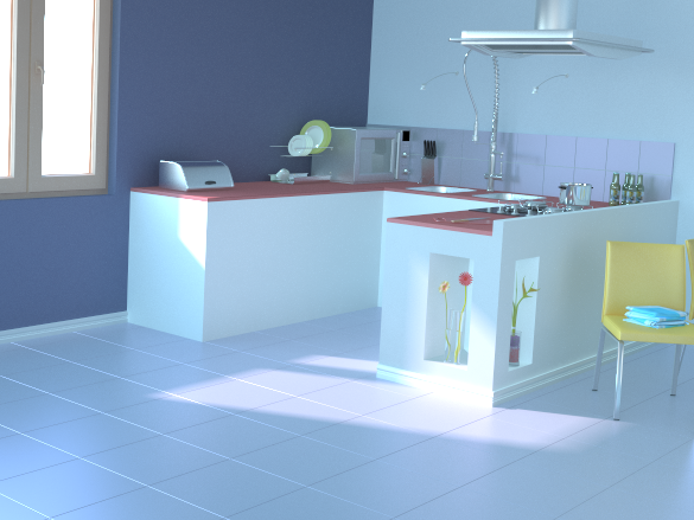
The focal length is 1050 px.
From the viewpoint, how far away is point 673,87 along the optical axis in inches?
236

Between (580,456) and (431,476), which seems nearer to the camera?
(431,476)

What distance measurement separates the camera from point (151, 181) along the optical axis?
5800mm

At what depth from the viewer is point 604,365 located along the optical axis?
5471 millimetres

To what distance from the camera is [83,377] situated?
4658mm

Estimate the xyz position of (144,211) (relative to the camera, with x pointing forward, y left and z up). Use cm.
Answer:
(563, 110, 26)

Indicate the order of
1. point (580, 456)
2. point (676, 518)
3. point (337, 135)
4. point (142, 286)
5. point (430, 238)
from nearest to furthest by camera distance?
point (676, 518), point (580, 456), point (430, 238), point (142, 286), point (337, 135)

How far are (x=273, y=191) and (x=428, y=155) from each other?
145 cm

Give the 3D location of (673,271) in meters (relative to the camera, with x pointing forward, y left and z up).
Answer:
(4.84, -1.46, -0.05)

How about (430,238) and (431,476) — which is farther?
(430,238)

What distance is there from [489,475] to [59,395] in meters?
1.81

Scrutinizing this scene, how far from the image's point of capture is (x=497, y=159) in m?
6.71

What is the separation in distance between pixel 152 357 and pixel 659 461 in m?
2.36

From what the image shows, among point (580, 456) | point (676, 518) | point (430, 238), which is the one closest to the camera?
point (676, 518)

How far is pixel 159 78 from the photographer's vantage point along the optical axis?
5.74 m

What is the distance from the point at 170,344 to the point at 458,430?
1762 millimetres

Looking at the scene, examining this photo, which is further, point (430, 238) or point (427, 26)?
point (427, 26)

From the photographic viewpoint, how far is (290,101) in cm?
664

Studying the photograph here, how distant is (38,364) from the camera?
4.82m

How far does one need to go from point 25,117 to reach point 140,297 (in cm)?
119

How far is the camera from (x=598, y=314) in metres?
5.38

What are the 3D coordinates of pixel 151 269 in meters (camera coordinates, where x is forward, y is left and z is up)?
(5.64, 1.06, -0.05)

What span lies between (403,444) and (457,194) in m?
2.53
